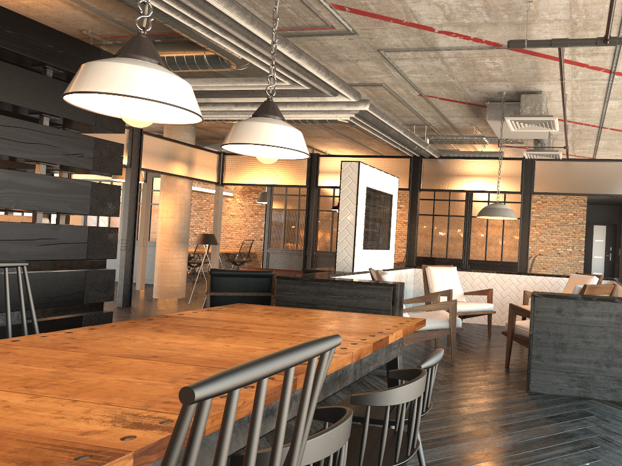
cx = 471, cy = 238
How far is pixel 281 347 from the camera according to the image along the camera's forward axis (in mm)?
1839

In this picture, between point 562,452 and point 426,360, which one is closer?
point 426,360

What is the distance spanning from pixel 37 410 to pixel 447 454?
2.15m

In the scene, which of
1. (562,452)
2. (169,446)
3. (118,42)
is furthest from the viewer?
(118,42)

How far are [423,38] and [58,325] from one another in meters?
3.94

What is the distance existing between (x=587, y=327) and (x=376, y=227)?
3.28 m

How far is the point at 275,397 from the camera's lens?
1363mm

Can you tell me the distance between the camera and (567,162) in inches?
330

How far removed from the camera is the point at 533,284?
7673mm

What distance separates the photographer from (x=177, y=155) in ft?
28.2

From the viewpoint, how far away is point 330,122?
6.79 meters

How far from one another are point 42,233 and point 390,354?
3.47 metres

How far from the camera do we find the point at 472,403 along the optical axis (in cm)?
385

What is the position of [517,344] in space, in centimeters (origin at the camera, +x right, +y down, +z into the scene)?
(59, 133, 632)

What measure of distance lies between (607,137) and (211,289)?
6.20 metres

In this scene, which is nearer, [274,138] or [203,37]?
[274,138]

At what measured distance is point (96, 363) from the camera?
4.92 feet

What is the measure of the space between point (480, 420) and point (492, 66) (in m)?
3.58

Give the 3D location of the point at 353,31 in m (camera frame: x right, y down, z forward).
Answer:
(-1.08, -1.89, 4.62)

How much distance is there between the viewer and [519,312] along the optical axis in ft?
16.4

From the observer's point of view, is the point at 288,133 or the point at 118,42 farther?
the point at 118,42

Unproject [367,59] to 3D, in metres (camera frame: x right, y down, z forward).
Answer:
(-1.09, -1.88, 5.31)

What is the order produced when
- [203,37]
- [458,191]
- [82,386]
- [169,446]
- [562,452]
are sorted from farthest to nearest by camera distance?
[458,191] → [203,37] → [562,452] → [82,386] → [169,446]
